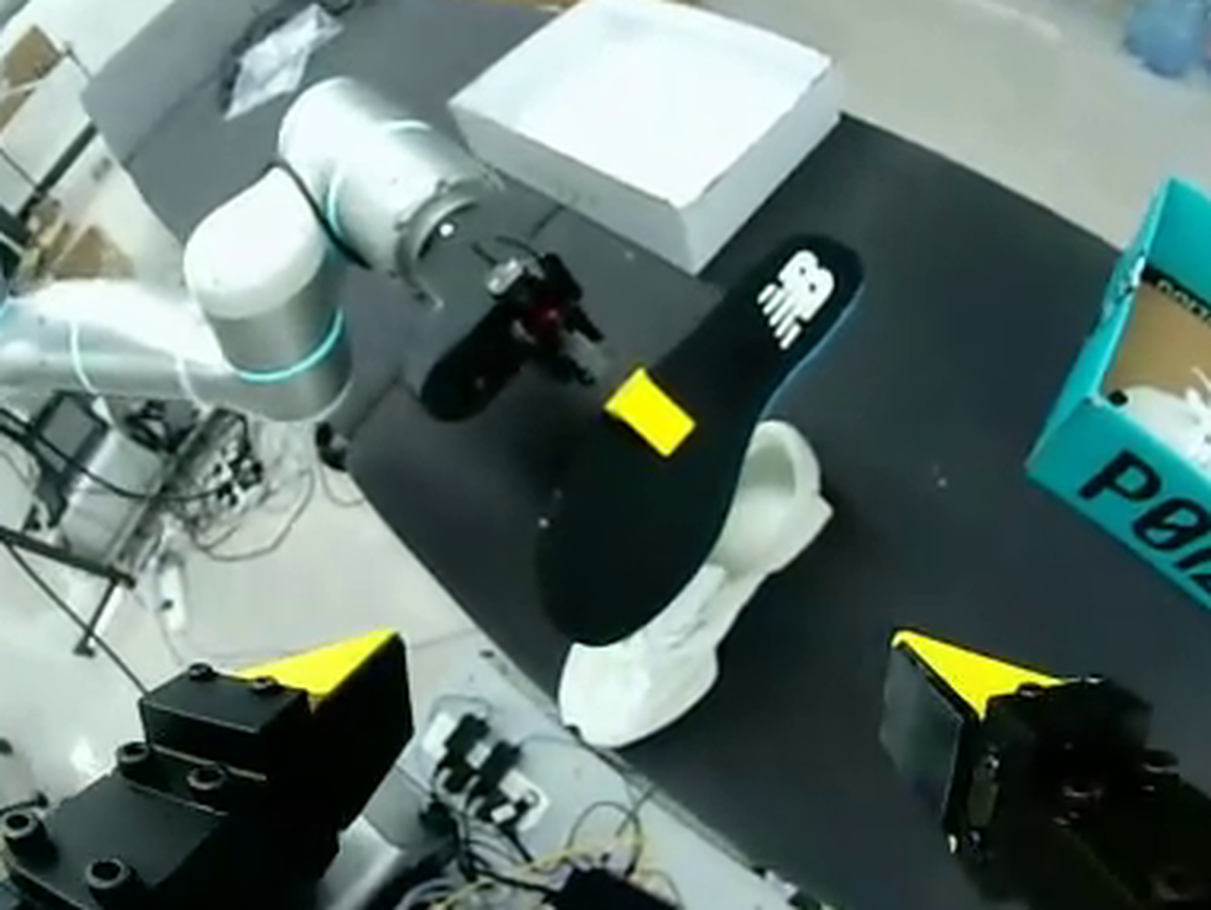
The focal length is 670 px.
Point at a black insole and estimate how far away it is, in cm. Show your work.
Position in the image: (635, 515)
Opposite edges: (566, 633), (792, 240)
Span in pixels = √((792 - 566)² + (633 - 240)²) = 453 px
Real span ≈ 24.5 cm
Depth = focal length · real span / span in pixels = 670 · 24.5 / 453 = 36.2 cm
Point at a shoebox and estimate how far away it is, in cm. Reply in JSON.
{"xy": [1206, 302], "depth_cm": 52.8}
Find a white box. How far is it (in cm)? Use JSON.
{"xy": [657, 118], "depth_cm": 79.9}
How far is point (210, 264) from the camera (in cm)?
34.8
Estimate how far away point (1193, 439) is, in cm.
43.6
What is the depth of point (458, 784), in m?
1.067
